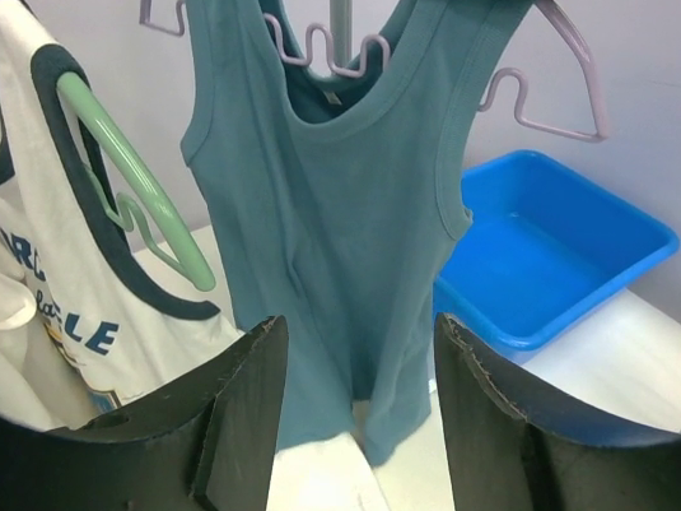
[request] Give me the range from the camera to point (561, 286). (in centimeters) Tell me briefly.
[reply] Estimated at 79.6 centimetres.
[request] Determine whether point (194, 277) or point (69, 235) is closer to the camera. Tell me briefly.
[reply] Point (194, 277) is nearer.
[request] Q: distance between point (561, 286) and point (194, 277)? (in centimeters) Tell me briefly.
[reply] Around 69.2 centimetres, point to point.
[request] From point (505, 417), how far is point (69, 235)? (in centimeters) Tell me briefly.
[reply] It's about 32.5 centimetres.
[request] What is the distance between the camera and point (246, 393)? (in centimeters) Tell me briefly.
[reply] About 9.8 centimetres.
